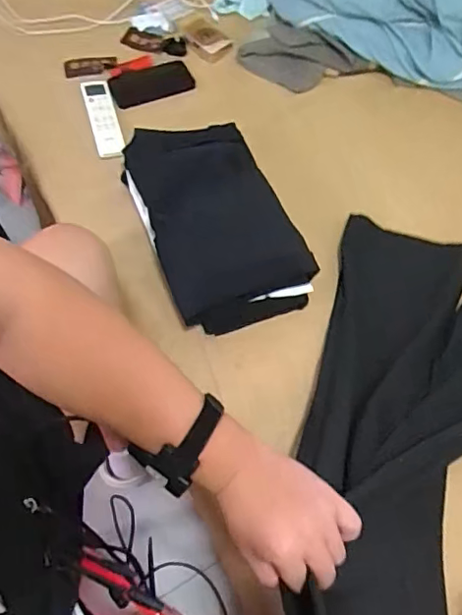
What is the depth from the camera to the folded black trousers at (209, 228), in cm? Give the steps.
Opposite edges: (155, 129), (238, 330)
Actual span across the line of sight ≈ 31.4 cm
Span in pixels = √((238 − 155)² + (330 − 129)²) = 217 px
Focal length ≈ 550 px
Distance from the camera = focal length × actual span / span in pixels = 550 × 31.4 / 217 = 79.6 cm
